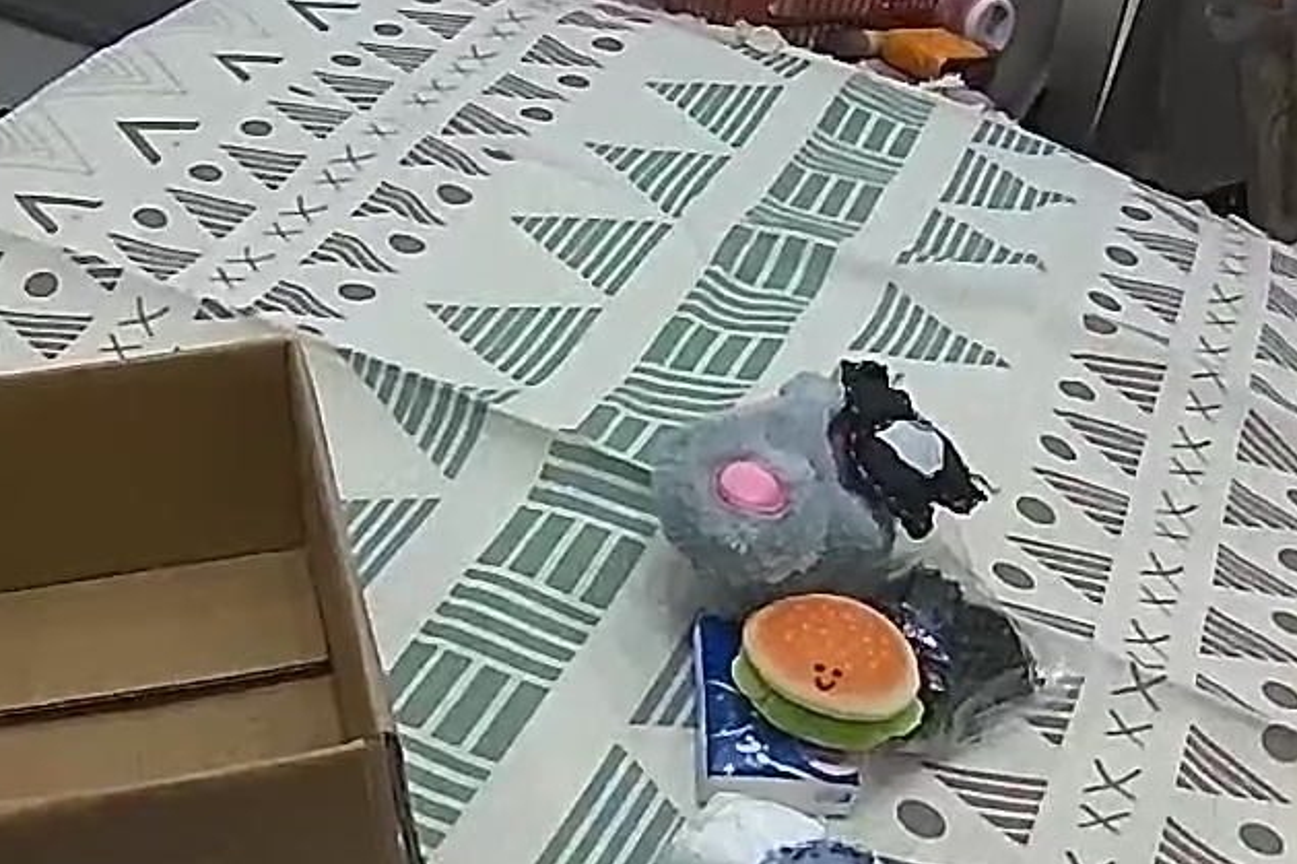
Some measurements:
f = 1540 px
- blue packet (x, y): <751, 757>
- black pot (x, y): not in view
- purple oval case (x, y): can't see any purple oval case
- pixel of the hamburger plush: <827, 671>
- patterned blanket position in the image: <545, 201>
